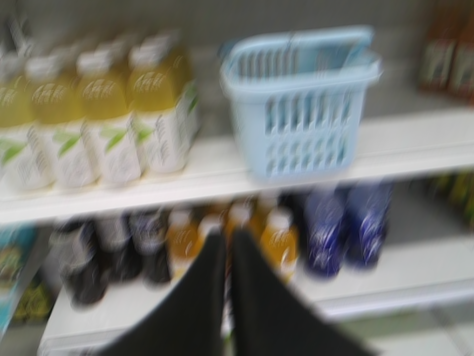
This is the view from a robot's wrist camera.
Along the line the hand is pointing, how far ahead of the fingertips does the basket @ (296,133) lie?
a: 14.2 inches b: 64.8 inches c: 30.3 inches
a
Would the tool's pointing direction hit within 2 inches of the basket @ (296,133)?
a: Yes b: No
b
